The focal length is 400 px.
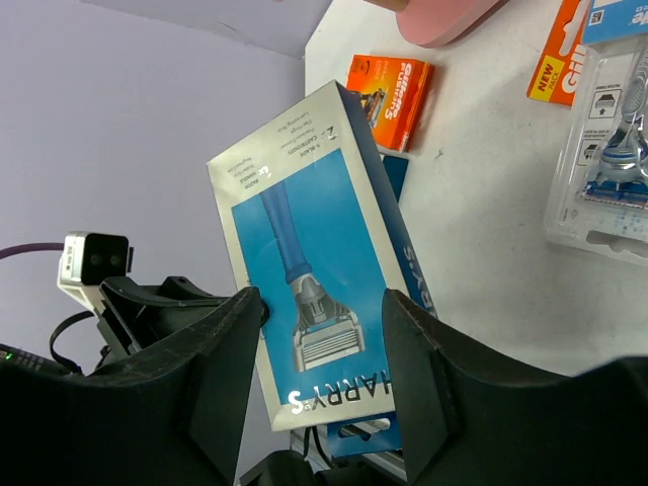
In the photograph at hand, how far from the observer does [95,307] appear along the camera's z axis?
28.5 cm

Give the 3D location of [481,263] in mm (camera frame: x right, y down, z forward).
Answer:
(139, 19, 347)

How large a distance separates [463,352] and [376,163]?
0.538 feet

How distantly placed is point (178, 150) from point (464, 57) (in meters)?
0.546

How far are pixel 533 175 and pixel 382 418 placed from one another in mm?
215

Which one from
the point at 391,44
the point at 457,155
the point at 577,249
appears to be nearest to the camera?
the point at 577,249

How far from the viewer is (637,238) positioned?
212mm

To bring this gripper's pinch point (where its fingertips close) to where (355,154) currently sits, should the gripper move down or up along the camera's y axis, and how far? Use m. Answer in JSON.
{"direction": "up", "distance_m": 0.068}

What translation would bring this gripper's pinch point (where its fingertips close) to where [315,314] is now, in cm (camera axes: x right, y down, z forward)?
(-0.1, 2.4, 8.5)

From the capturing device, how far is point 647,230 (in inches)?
8.19

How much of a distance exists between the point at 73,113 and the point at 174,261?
31.0 centimetres

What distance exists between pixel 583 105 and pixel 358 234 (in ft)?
0.538

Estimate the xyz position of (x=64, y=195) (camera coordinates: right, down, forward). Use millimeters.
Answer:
(-431, -77, 660)

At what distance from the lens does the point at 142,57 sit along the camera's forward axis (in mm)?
752

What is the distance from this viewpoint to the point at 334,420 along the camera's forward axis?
8.72 inches

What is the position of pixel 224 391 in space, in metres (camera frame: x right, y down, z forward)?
(-0.024, 0.036, 0.096)

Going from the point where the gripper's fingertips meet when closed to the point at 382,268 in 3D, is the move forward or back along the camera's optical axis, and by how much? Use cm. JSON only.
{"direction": "forward", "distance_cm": 6.6}

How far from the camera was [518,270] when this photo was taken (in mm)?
310

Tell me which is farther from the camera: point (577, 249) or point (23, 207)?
point (23, 207)

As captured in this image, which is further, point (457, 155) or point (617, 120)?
point (457, 155)

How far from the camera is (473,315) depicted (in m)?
0.350

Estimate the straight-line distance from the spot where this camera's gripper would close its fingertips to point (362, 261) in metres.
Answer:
0.077

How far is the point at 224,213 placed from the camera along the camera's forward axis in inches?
10.78

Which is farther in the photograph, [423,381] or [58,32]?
[58,32]

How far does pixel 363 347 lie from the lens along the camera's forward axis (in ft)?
0.714

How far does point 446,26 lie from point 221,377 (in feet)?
1.306

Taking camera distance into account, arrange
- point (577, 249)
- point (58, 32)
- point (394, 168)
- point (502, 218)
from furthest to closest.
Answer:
1. point (58, 32)
2. point (394, 168)
3. point (502, 218)
4. point (577, 249)
